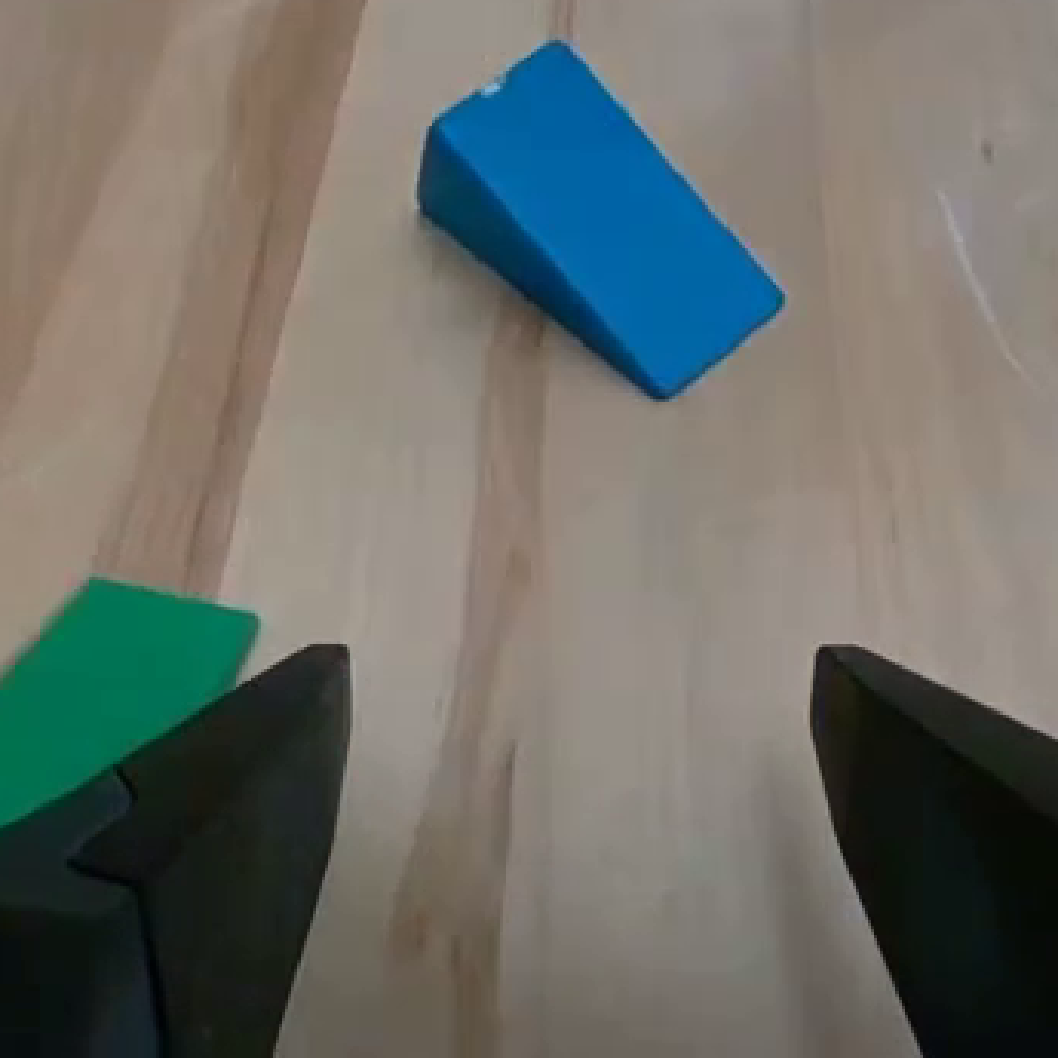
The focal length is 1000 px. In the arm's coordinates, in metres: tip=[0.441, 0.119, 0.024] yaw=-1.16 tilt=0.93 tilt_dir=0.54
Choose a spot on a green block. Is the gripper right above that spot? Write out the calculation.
Green block: pixel (136, 657)
Where the gripper would land: (602, 754)
Gap right in the picture ≈ -0.065 m
Gap up in the picture ≈ 0.015 m
Picture right, in the arm's axes = (cos(yaw), sin(yaw)) = (cos(-1.16), sin(-1.16)) = (0.399, -0.917)
Picture up, in the arm's axes = (-sin(yaw), cos(yaw)) = (0.917, 0.399)
Move = gap right · picture right + gap up · picture up = -0.065 · (0.399, -0.917) + 0.015 · (0.917, 0.399) = (-0.012, 0.066) m
New position = tip + move = (0.441, 0.119) + (-0.012, 0.066) = (0.429, 0.185) m
Distance to move = √((-0.012)² + 0.066²) = 0.067 m
Lined up (within 0.02 m)? 0.067 ≥ 0.02, so no
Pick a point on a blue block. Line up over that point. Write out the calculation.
Blue block: pixel (553, 188)
Where the gripper would land: (602, 754)
Gap right in the picture ≈ -0.001 m
Gap up in the picture ≈ 0.083 m
Picture right, in the arm's axes = (cos(yaw), sin(yaw)) = (cos(-1.16), sin(-1.16)) = (0.399, -0.917)
Picture up, in the arm's axes = (-sin(yaw), cos(yaw)) = (0.917, 0.399)
Move = gap right · picture right + gap up · picture up = -0.001 · (0.399, -0.917) + 0.083 · (0.917, 0.399) = (0.076, 0.034) m
New position = tip + move = (0.441, 0.119) + (0.076, 0.034) = (0.517, 0.153) m
Distance to move = √(0.076² + 0.034²) = 0.083 m
Already lined up (within 0.02 m)? 0.083 ≥ 0.02, so no
